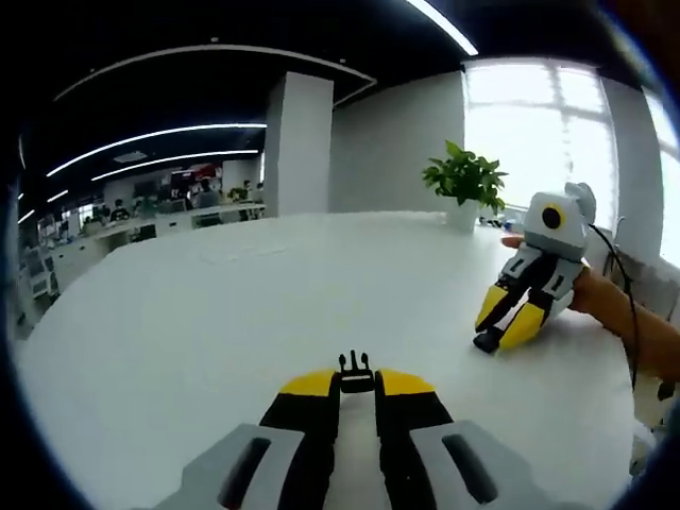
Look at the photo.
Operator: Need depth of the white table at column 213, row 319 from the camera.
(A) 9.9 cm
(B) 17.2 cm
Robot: (B) 17.2 cm
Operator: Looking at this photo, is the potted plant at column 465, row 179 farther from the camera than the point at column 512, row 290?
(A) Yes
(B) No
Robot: (A) Yes
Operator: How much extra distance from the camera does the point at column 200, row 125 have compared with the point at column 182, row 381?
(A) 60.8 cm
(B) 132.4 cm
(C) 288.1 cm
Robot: (C) 288.1 cm
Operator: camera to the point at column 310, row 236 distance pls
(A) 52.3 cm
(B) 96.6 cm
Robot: (A) 52.3 cm
